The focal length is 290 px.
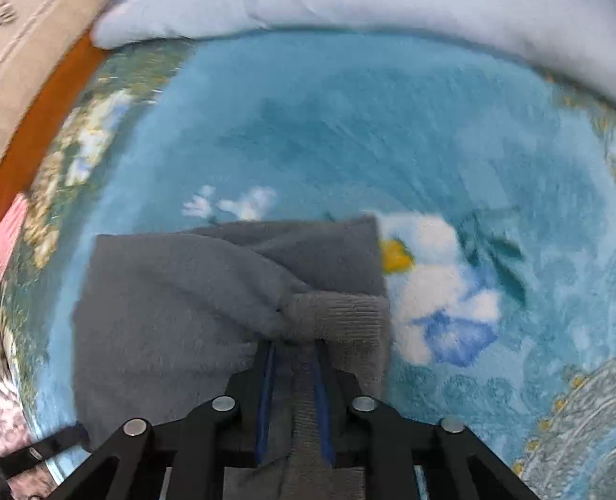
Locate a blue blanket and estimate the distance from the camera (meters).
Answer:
[379,137], 0.181 meters

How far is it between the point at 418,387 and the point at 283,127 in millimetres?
201

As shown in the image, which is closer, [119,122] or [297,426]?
[297,426]

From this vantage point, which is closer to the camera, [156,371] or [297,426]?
[297,426]

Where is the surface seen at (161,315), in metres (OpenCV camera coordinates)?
(-0.090, 0.040, 0.159)

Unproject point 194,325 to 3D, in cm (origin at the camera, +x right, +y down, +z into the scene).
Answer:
(-6.2, 4.1, 14.7)

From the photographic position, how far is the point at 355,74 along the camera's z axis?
0.20 metres

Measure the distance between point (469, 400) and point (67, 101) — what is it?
954mm

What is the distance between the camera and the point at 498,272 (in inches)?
5.19

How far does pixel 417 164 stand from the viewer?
0.544ft

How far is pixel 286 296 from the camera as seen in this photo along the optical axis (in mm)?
137

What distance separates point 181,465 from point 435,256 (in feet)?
0.48

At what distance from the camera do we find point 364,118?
0.621ft

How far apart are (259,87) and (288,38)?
8.3cm

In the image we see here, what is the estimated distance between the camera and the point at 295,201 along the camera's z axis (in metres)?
0.19

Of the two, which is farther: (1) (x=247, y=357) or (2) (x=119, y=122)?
(2) (x=119, y=122)

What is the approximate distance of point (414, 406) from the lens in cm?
12.8

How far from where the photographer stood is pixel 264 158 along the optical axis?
0.21 m

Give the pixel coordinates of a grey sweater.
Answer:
(169, 316)
